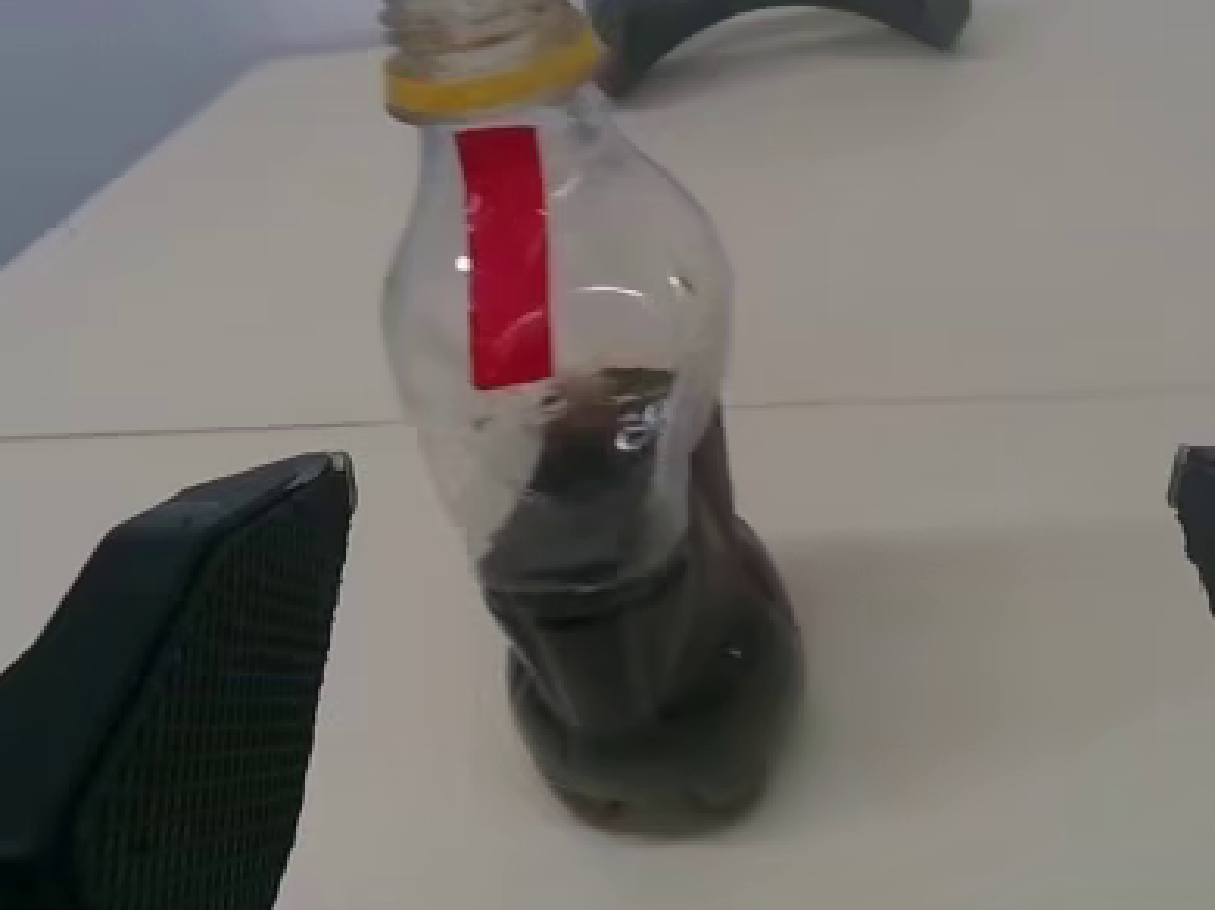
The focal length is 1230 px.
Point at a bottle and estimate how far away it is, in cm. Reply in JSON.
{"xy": [559, 275], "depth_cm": 17.1}
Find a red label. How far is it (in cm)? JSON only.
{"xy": [512, 331], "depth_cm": 17.0}
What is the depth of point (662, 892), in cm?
21.6
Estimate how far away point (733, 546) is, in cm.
21.6
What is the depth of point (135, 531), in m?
0.079
